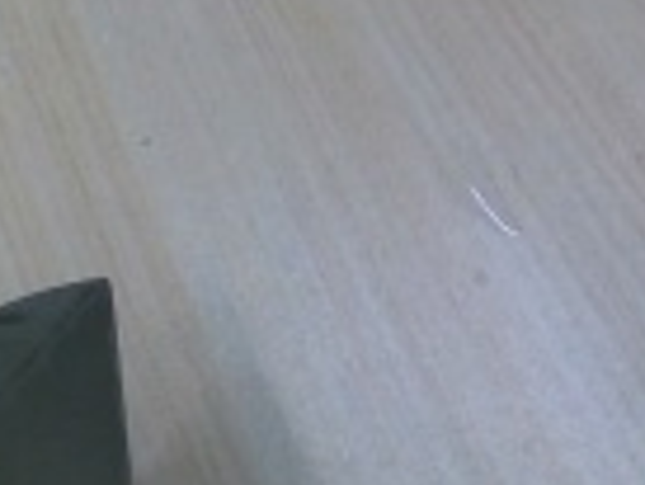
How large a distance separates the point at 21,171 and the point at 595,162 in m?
0.069

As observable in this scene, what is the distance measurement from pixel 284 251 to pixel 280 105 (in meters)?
0.021

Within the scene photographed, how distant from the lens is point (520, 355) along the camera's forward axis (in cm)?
10.8

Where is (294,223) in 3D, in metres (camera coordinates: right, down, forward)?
(-0.003, -0.002, 0.120)

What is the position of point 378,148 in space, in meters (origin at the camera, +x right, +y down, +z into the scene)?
(0.007, -0.011, 0.124)

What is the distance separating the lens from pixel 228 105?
0.425 feet

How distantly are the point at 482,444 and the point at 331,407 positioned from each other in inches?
0.64

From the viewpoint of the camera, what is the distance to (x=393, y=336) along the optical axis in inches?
4.36

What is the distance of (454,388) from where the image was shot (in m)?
0.107

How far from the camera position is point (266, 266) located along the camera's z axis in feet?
0.383

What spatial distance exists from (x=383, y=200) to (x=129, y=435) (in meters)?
0.039

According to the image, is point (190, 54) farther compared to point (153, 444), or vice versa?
point (190, 54)

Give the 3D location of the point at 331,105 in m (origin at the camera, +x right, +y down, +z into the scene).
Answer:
(0.002, -0.017, 0.128)

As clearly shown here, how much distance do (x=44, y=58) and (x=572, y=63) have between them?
0.221 ft

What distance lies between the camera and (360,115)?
12.7 centimetres

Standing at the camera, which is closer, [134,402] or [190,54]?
[134,402]

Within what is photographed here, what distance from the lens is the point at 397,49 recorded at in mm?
132

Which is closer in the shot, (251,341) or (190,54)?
(251,341)

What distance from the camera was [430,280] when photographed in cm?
11.4

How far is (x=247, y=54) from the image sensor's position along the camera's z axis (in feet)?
0.438

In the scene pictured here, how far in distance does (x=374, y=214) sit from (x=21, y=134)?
0.045m
